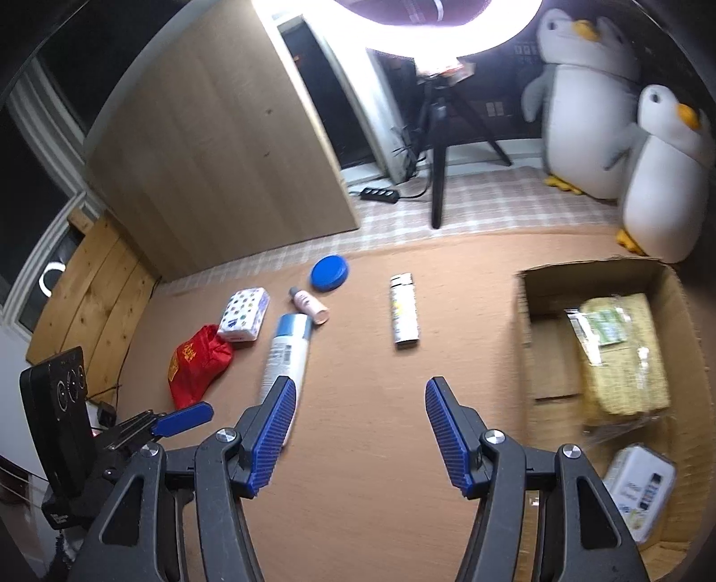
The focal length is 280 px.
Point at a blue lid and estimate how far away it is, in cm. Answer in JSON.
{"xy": [329, 273], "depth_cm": 34.3}
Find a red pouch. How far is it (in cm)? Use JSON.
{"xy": [205, 356], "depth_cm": 31.6}
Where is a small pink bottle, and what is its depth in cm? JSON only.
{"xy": [307, 304], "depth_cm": 32.0}
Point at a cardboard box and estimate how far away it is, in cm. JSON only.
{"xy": [550, 378], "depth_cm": 18.4}
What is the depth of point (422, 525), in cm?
16.9
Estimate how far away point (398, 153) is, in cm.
38.1
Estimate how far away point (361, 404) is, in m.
0.250
